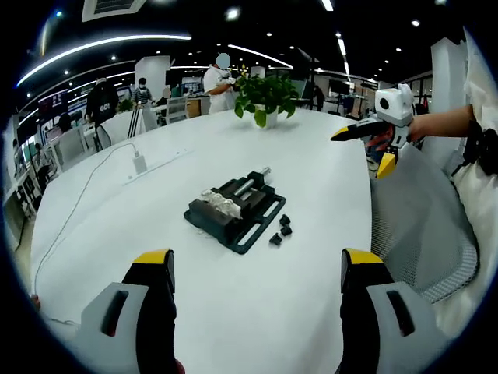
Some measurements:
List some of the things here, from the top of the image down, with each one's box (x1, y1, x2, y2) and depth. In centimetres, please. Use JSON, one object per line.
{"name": "green potted plant", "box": [235, 76, 298, 128], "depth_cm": 72.5}
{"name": "white office chair", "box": [165, 97, 188, 125], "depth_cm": 288.7}
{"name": "green potted plant", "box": [117, 99, 133, 112], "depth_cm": 219.6}
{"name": "white power adapter", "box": [133, 150, 147, 175], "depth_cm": 39.7}
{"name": "black bench vise", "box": [184, 168, 286, 254], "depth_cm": 28.2}
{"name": "small black block", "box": [281, 224, 293, 236], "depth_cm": 24.4}
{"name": "small black block", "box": [269, 233, 282, 246], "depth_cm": 23.2}

